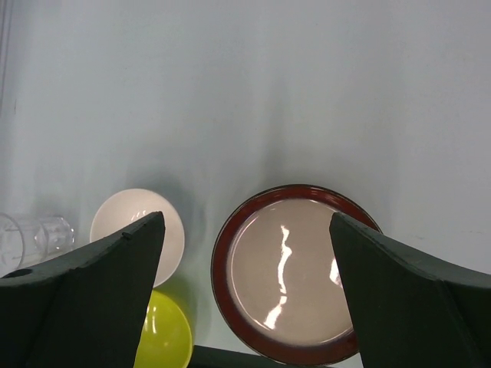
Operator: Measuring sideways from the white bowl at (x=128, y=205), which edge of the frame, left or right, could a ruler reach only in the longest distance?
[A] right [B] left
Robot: [A] right
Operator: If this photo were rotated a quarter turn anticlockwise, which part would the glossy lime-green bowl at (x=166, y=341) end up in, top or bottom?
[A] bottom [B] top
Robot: [A] bottom
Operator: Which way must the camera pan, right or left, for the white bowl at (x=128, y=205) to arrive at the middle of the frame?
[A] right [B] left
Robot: [B] left
